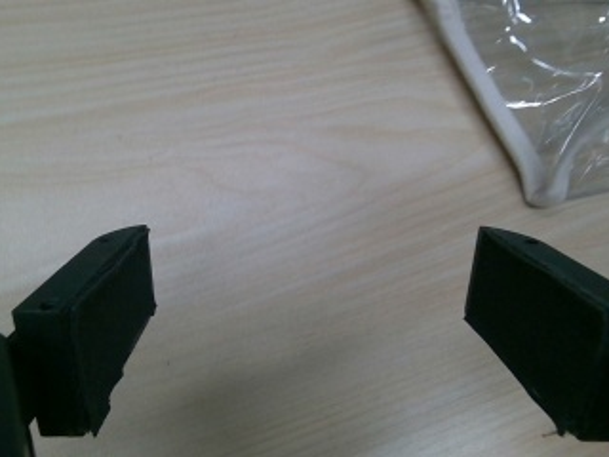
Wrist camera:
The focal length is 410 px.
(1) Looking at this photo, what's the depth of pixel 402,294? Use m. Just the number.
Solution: 0.146
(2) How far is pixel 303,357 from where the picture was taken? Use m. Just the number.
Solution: 0.131
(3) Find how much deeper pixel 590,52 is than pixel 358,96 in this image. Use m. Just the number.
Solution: 0.036
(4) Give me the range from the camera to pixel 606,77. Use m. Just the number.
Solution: 0.211
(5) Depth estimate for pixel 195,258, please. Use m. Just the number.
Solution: 0.138
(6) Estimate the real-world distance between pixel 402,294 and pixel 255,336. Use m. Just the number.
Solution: 0.053
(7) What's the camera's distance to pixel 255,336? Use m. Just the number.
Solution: 0.131
